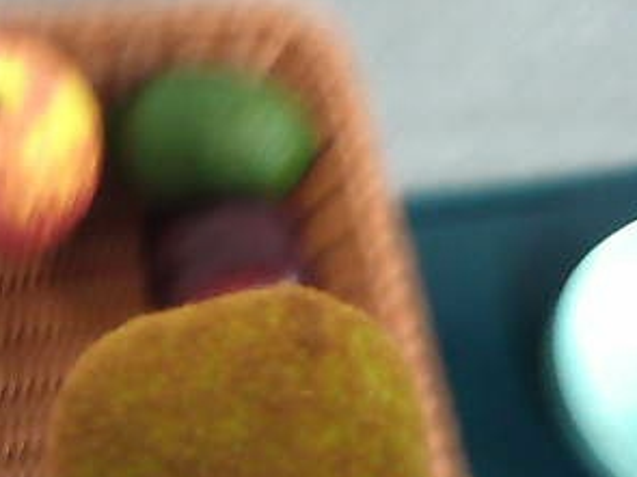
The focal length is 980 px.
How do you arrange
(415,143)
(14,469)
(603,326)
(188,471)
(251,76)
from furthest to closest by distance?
1. (415,143)
2. (603,326)
3. (251,76)
4. (14,469)
5. (188,471)

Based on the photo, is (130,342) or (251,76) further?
(251,76)

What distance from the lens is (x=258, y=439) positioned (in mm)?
108

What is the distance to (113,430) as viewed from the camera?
0.364 feet

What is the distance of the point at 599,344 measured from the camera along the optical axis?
0.422 m

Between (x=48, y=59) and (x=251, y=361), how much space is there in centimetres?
26.6

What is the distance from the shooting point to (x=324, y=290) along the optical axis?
372mm

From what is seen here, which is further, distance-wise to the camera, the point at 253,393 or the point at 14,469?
the point at 14,469

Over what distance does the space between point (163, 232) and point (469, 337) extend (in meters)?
0.141

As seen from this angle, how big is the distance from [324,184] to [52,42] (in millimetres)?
114

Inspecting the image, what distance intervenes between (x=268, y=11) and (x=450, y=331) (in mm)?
150

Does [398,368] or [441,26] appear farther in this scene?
[441,26]

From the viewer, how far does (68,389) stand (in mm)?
121

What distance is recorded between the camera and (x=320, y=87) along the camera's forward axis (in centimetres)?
38.0

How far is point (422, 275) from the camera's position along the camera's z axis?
0.421m

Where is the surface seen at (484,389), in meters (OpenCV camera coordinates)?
(0.068, 0.063, 0.408)

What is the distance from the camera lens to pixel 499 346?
0.417 metres

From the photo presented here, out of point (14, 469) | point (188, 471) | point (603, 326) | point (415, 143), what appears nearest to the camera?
point (188, 471)

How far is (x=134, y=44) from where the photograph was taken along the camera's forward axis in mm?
372

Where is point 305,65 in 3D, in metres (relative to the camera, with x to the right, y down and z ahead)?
(-0.005, -0.067, 0.383)

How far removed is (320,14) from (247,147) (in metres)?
0.137

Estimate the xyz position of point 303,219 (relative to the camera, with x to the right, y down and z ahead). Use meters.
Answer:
(-0.006, -0.008, 0.383)

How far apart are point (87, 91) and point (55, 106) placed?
0.034 metres
